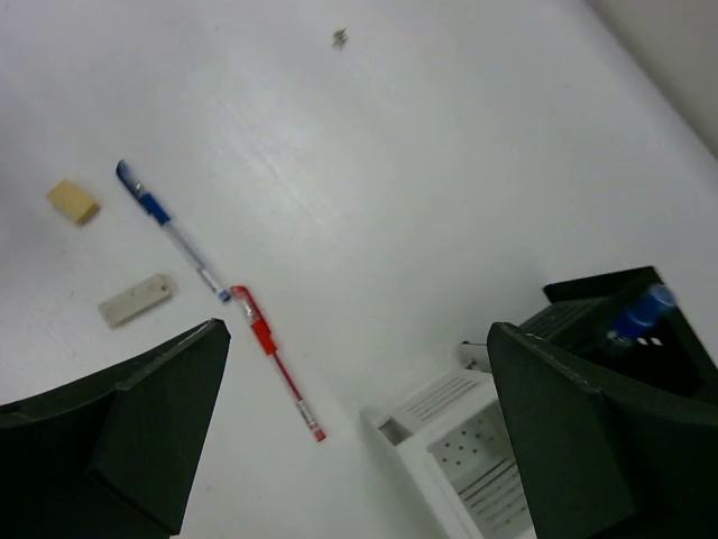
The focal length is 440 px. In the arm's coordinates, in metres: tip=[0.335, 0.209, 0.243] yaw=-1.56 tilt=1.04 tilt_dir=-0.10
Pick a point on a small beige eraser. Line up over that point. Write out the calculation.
Small beige eraser: pixel (79, 207)
Going straight down, the gripper lands at: (308, 338)
Offset right in the picture ≈ -0.191 m
Offset up in the picture ≈ 0.107 m
Picture right, in the arm's axes = (cos(yaw), sin(yaw)) = (cos(-1.56), sin(-1.56)) = (0.011, -1.000)
Picture up, in the arm's axes = (-sin(yaw), cos(yaw)) = (1.000, 0.011)
Move = offset right × picture right + offset up × picture up = -0.191 × (0.011, -1.000) + 0.107 × (1.000, 0.011) = (0.105, 0.192) m
Target = tip + move = (0.335, 0.209) + (0.105, 0.192) = (0.440, 0.401) m
Length of the move = √(0.105² + 0.192²) = 0.219 m
Lined up before moving (within 0.02 m)? 0.219 ≥ 0.02, so no
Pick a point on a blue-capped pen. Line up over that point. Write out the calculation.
Blue-capped pen: pixel (143, 197)
Going straight down, the gripper lands at: (308, 338)
Offset right in the picture ≈ -0.143 m
Offset up in the picture ≈ 0.119 m
Picture right, in the arm's axes = (cos(yaw), sin(yaw)) = (cos(-1.56), sin(-1.56)) = (0.011, -1.000)
Picture up, in the arm's axes = (-sin(yaw), cos(yaw)) = (1.000, 0.011)
Move = offset right × picture right + offset up × picture up = -0.143 × (0.011, -1.000) + 0.119 × (1.000, 0.011) = (0.117, 0.144) m
Target = tip + move = (0.335, 0.209) + (0.117, 0.144) = (0.452, 0.353) m
Length of the move = √(0.117² + 0.144²) = 0.186 m
Lined up before moving (within 0.02 m)? 0.186 ≥ 0.02, so no
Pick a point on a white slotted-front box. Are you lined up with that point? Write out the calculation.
White slotted-front box: pixel (467, 485)
Going straight down, the gripper lands at: (308, 338)
Offset right in the picture ≈ 0.127 m
Offset up in the picture ≈ -0.118 m
Picture right, in the arm's axes = (cos(yaw), sin(yaw)) = (cos(-1.56), sin(-1.56)) = (0.011, -1.000)
Picture up, in the arm's axes = (-sin(yaw), cos(yaw)) = (1.000, 0.011)
Move = offset right × picture right + offset up × picture up = 0.127 × (0.011, -1.000) + (-0.118) × (1.000, 0.011) = (-0.117, -0.128) m
Target = tip + move = (0.335, 0.209) + (-0.117, -0.128) = (0.218, 0.081) m
Length of the move = √((-0.117)² + (-0.128)²) = 0.173 m
Lined up (within 0.02 m)? 0.173 ≥ 0.02, so no
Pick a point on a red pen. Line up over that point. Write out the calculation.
Red pen: pixel (240, 292)
Going straight down, the gripper lands at: (308, 338)
Offset right in the picture ≈ -0.059 m
Offset up in the picture ≈ 0.040 m
Picture right, in the arm's axes = (cos(yaw), sin(yaw)) = (cos(-1.56), sin(-1.56)) = (0.011, -1.000)
Picture up, in the arm's axes = (-sin(yaw), cos(yaw)) = (1.000, 0.011)
Move = offset right × picture right + offset up × picture up = -0.059 × (0.011, -1.000) + 0.040 × (1.000, 0.011) = (0.039, 0.059) m
Target = tip + move = (0.335, 0.209) + (0.039, 0.059) = (0.374, 0.268) m
Length of the move = √(0.039² + 0.059²) = 0.071 m
Lined up before moving (within 0.02 m)? 0.071 ≥ 0.02, so no
